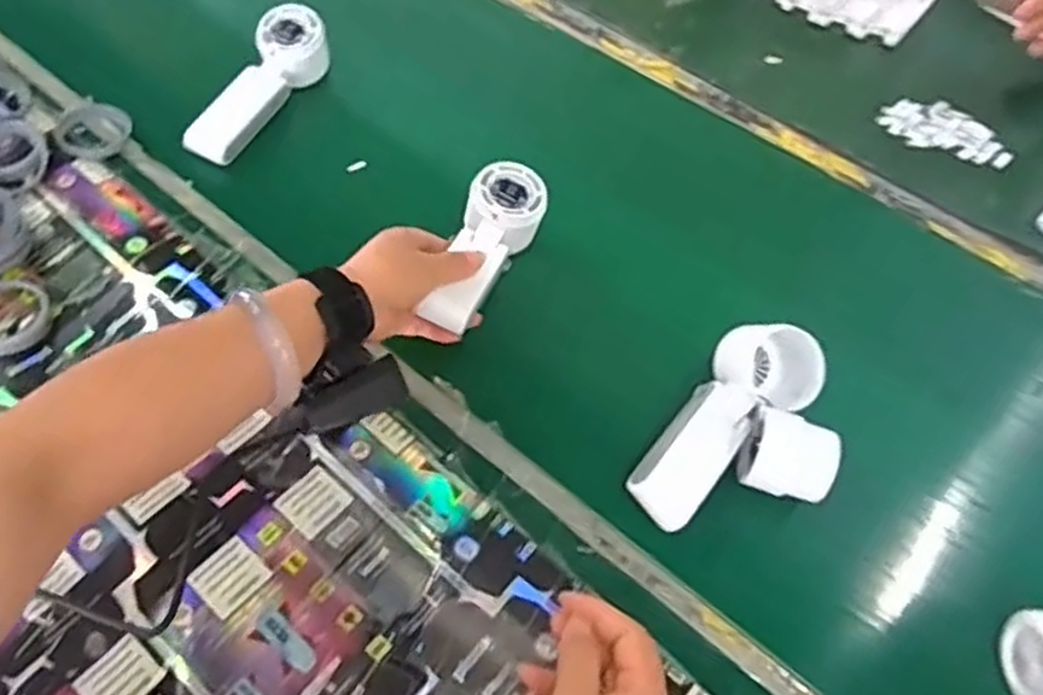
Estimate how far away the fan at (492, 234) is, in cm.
63.1
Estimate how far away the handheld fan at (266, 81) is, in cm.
75.3
